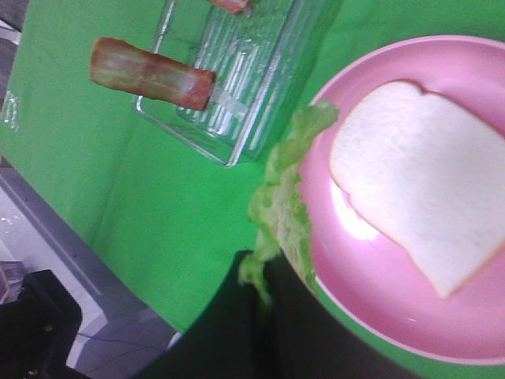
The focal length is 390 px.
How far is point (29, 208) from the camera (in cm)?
109.3
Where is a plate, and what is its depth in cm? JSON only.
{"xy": [368, 274], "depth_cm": 30.4}
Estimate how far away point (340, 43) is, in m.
0.328
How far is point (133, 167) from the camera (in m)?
0.460
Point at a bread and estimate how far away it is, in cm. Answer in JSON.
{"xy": [418, 163], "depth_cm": 26.9}
